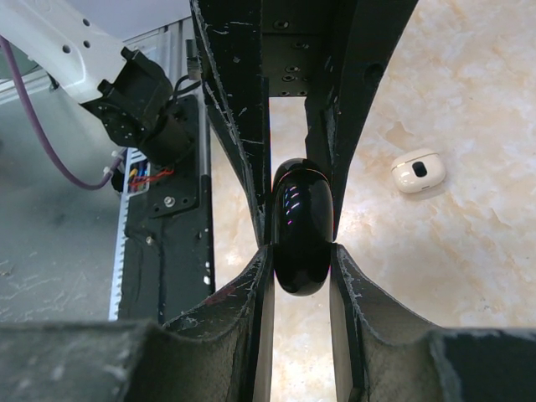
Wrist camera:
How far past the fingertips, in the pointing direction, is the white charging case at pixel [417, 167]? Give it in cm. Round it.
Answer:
19 cm
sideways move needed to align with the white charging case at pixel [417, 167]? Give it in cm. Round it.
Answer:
right: 11 cm
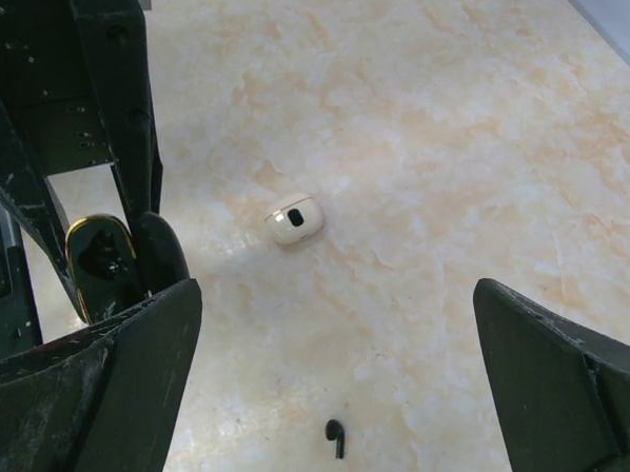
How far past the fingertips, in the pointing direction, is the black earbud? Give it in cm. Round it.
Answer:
3 cm
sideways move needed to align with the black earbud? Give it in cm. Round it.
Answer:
left: 1 cm
